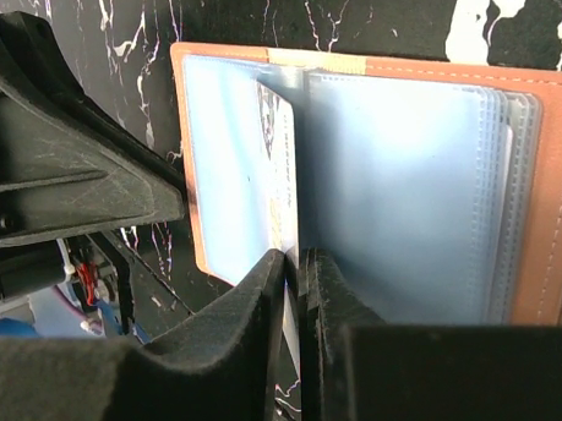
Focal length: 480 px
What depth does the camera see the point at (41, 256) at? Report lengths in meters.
about 0.378m

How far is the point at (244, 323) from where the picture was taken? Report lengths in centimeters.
about 8.6cm

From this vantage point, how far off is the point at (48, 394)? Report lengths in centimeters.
about 3.3cm

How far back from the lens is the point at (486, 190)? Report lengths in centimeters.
about 10.9cm

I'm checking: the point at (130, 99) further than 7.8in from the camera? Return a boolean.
true

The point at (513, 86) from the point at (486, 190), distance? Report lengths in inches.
about 0.9in

